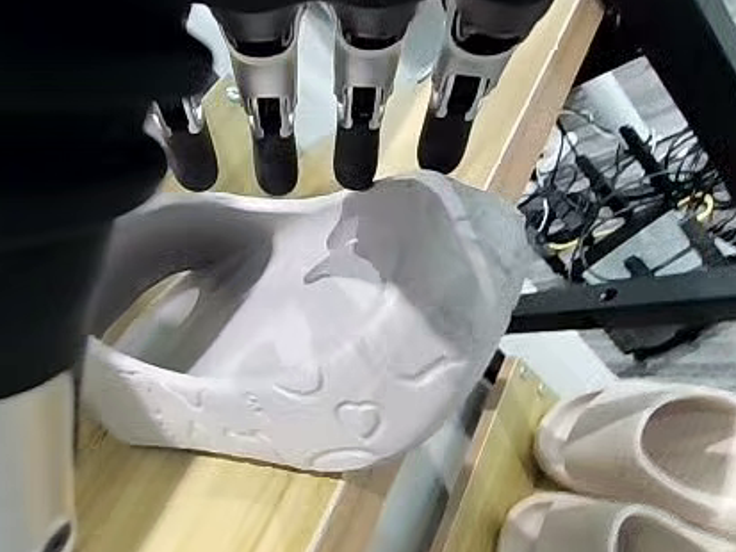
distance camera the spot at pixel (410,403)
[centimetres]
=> 14.1 cm
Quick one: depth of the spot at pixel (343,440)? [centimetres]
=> 15.1 cm
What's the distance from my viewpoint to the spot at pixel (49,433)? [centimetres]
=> 6.2 cm
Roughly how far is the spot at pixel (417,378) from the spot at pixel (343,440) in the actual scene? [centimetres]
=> 2.9 cm
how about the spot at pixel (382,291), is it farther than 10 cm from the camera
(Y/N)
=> Y
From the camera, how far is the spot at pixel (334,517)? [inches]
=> 6.1 in
